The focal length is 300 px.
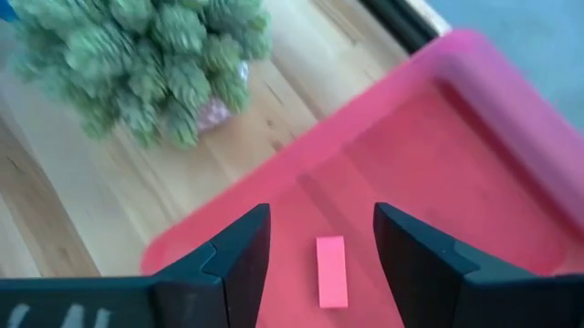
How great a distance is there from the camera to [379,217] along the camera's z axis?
10.0cm

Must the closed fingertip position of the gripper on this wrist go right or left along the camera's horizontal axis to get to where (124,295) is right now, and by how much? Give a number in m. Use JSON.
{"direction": "left", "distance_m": 0.031}

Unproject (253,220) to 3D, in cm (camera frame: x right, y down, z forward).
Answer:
(-1.3, 1.7, 8.9)

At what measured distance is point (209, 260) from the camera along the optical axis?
65 millimetres

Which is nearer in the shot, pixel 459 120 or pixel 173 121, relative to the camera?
pixel 173 121

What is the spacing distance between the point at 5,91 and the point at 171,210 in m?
0.212

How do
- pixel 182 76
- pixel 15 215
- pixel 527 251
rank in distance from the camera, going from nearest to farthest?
1. pixel 182 76
2. pixel 527 251
3. pixel 15 215

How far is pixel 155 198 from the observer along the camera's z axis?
0.256m

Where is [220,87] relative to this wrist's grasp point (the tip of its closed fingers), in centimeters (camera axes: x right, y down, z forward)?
(-5.7, -6.5, 6.9)

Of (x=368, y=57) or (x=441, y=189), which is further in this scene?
(x=368, y=57)

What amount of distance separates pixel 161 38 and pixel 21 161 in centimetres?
23.2

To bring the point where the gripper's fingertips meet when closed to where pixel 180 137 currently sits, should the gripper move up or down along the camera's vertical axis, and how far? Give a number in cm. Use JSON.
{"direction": "up", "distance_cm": 3.5}

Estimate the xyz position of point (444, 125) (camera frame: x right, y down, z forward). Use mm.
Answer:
(122, -33, 244)

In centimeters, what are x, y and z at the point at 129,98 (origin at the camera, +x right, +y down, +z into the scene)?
(-9.0, -3.6, 15.8)

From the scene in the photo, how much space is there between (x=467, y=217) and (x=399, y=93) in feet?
0.366

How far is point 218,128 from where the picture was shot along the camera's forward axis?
26.2 centimetres

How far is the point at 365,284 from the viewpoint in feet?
0.750

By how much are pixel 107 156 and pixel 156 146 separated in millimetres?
48

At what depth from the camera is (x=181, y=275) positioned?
58 millimetres

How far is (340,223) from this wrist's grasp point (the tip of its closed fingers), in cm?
13.5

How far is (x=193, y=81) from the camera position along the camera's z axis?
0.156 m

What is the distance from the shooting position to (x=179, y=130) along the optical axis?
174 mm

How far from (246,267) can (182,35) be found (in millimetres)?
122

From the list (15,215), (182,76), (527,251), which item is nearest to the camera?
(182,76)

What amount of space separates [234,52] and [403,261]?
0.139 meters

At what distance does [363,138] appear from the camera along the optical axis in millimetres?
248
